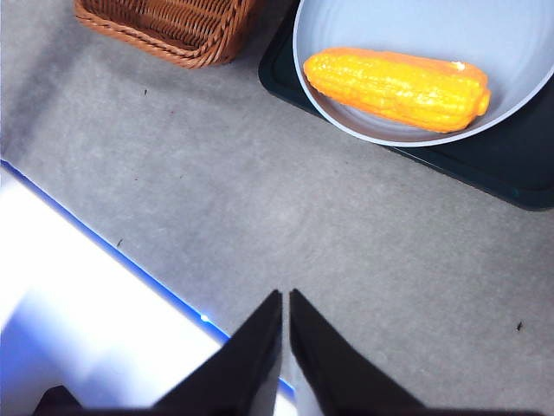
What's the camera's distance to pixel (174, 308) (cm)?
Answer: roughly 35.4 cm
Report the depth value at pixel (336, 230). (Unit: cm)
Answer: roughly 31.4 cm
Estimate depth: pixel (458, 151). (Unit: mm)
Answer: roughly 289 mm
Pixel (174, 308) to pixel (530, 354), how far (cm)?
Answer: roughly 27.7 cm
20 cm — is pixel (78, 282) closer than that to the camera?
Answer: no
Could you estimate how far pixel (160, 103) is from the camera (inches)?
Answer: roughly 16.0 in
